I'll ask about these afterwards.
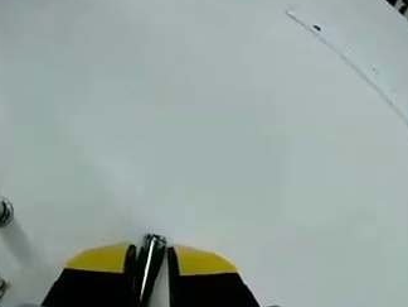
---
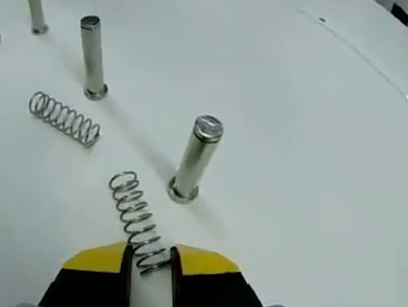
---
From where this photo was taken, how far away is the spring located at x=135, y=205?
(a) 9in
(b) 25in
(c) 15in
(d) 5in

d

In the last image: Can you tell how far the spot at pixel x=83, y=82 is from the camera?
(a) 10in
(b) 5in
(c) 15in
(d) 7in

d

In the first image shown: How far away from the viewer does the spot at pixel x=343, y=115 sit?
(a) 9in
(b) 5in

a

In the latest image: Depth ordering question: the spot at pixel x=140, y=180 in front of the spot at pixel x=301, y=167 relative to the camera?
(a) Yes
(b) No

a

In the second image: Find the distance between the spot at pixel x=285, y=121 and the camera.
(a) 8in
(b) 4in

a

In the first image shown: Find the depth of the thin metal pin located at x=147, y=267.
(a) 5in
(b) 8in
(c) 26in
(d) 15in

a

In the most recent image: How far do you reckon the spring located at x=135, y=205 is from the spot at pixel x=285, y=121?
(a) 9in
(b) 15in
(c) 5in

c

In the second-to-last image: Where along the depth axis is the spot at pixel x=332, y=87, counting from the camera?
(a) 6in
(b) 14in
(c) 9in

c

